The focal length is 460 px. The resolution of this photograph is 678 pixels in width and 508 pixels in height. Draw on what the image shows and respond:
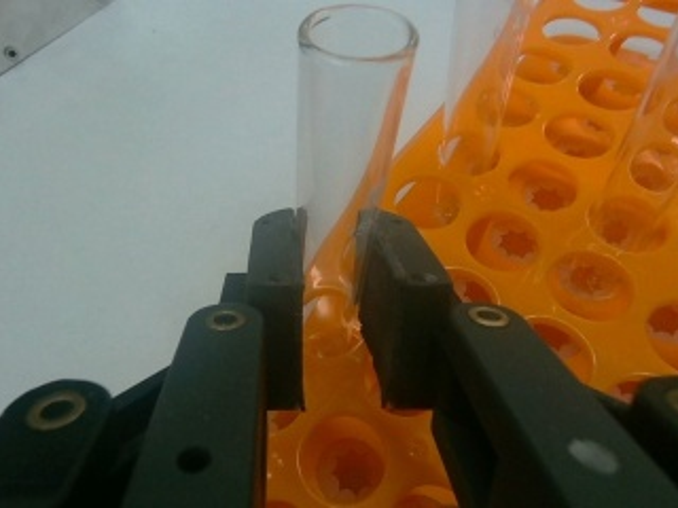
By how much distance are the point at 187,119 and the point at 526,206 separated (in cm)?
17.2

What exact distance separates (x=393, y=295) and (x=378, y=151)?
2.4 centimetres

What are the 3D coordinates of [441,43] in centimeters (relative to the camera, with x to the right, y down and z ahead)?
(5.3, -10.9, 24.4)

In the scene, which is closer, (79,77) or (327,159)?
(327,159)

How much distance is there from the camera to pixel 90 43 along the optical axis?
0.896ft

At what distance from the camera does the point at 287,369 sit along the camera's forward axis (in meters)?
0.081

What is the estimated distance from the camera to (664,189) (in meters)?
0.120

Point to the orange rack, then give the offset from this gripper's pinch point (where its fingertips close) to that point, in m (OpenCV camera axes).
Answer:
(611, 265), offset (0.069, -0.006, 0.007)

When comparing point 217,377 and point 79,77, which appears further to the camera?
point 79,77

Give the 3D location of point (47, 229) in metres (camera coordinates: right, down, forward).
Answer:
(-0.133, -0.011, 0.198)

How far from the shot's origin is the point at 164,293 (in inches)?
6.98

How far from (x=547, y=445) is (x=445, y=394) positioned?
1.09 inches

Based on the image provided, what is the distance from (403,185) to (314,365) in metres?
0.063

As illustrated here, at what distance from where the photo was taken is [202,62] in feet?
0.829

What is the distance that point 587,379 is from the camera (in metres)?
0.106

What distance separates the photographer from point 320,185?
7.8 cm

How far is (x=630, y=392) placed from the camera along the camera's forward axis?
105mm

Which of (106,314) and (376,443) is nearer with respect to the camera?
(376,443)
